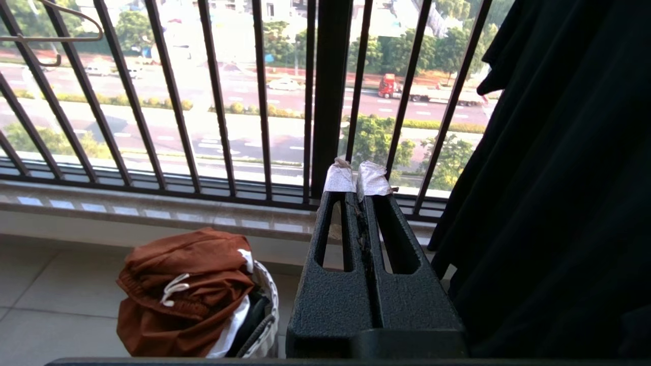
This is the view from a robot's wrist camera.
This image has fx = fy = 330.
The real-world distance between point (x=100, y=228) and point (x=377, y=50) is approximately 119.6 centimetres.
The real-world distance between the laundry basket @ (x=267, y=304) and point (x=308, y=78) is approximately 58.1 centimetres.
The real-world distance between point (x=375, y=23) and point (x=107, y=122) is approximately 84.7 centimetres.
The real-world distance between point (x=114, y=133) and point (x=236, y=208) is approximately 45.6 centimetres.
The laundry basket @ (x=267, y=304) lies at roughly 77.9 centimetres from the camera.
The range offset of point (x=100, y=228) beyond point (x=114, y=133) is 20.5 centimetres.
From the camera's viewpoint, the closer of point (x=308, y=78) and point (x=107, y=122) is point (x=308, y=78).
